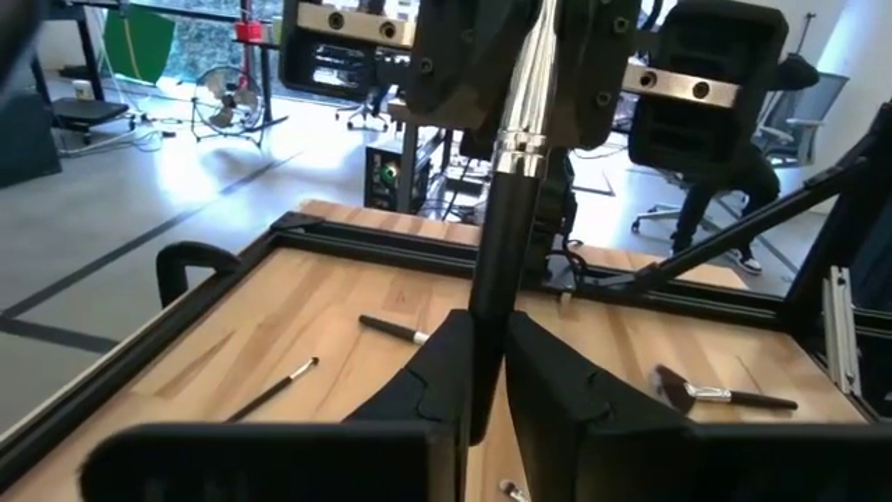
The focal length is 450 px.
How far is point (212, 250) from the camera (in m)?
0.552
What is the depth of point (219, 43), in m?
4.155
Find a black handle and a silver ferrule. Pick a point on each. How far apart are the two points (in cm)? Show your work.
Black handle: at (742, 398), depth ≈ 47.7 cm
Silver ferrule: at (521, 145), depth ≈ 10.4 cm
Difference in the image plane ≈ 34.5 cm
Depth difference = 47.7 − 10.4 = 37.3 cm
Total distance = √(difference in the image plane² + depth difference²) = √(34.5² + 37.3²) = 50.8 cm
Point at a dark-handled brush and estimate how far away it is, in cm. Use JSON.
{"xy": [679, 392], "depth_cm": 47.0}
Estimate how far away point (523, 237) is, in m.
0.107
